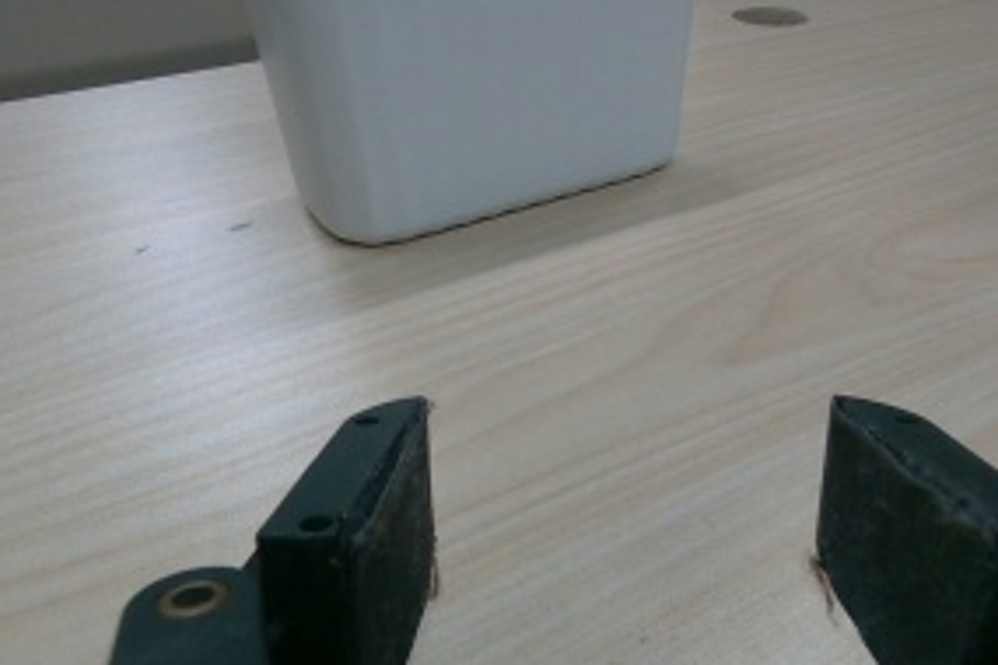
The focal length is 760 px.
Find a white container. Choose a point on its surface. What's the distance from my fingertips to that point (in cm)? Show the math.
Where the fingertips would meet: pixel (631, 446), depth: about 11.4 cm
White container: pixel (477, 89), depth: about 23.6 cm
Ahead = object depth - fingertip depth = 23.6 - 11.4 = 12.2 cm
Right of the fingertips: about -3.7 cm
Down from the fingertips: about -10.3 cm
Total distance = sqrt(ahead^2 + right^2 + down^2) = sqrt(12.2^2 + (-3.7)^2 + (-10.3)^2) = 16.4 cm
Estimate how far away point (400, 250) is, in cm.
25.4
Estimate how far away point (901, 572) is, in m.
0.08
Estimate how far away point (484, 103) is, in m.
0.24
